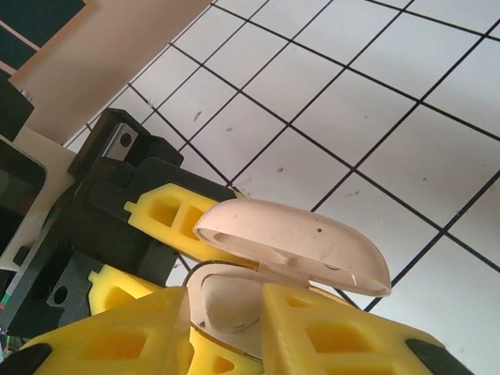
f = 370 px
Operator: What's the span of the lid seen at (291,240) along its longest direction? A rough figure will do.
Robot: 48 millimeters.
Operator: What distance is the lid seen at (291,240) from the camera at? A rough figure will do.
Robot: 91 millimeters.
